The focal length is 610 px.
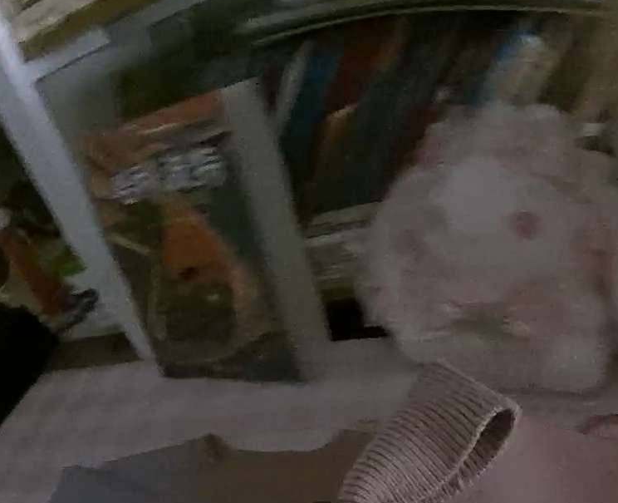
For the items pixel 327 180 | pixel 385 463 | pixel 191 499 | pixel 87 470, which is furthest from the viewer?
pixel 327 180

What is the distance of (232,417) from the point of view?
1.580 ft

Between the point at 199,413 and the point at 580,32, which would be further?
the point at 199,413

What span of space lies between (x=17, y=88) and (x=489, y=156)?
15.43 inches

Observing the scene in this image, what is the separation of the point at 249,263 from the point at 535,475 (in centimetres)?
25.6

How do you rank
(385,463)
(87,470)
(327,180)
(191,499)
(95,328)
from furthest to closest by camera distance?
(95,328)
(327,180)
(87,470)
(191,499)
(385,463)

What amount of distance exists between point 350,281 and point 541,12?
271 mm

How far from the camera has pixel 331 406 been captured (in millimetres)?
451

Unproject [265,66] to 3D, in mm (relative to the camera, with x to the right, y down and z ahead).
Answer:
(-38, -159, 509)

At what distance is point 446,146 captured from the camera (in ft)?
1.247

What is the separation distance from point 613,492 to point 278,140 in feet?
1.257

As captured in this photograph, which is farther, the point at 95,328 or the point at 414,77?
the point at 95,328

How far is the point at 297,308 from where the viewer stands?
486 mm

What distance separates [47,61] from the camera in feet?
1.691

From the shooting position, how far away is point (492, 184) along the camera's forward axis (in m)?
0.355

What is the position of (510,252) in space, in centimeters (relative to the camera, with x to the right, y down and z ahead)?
(11.9, -0.2, 35.4)

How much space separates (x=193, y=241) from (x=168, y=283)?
0.189ft

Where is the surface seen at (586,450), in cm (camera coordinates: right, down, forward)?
(16.6, 11.4, 32.7)

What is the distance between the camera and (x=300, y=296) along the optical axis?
49.2 centimetres

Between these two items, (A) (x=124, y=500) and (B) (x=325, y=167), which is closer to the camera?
(A) (x=124, y=500)

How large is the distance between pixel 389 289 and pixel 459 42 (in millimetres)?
202

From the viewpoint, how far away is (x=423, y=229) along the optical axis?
1.313 feet

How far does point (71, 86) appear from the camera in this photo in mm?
552
